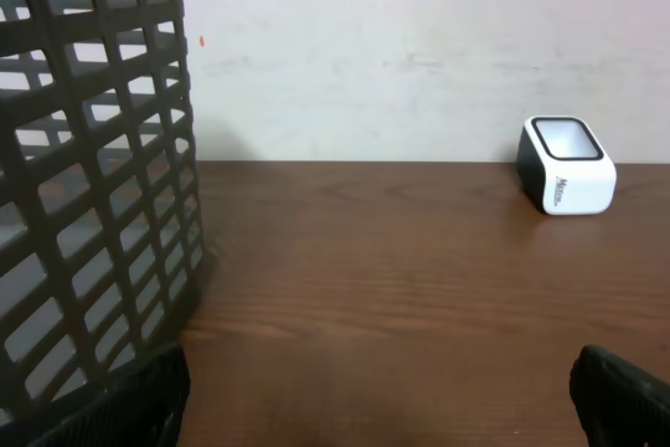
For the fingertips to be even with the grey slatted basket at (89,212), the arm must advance 11cm.
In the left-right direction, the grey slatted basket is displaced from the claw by 14cm to the left.
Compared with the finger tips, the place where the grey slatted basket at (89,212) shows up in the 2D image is higher.
